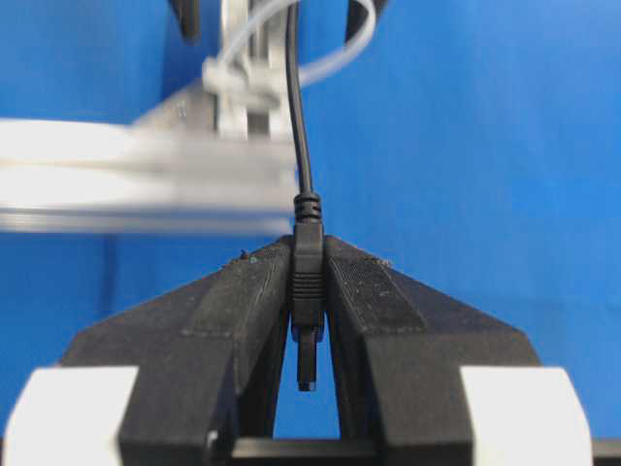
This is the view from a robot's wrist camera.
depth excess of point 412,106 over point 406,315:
18.0 cm
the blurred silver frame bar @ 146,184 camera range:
20.3 cm
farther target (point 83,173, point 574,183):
point 574,183
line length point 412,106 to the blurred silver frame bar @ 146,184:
12.3 cm
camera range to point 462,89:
27.4 cm
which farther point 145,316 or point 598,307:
point 598,307
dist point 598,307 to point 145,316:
21.1 cm
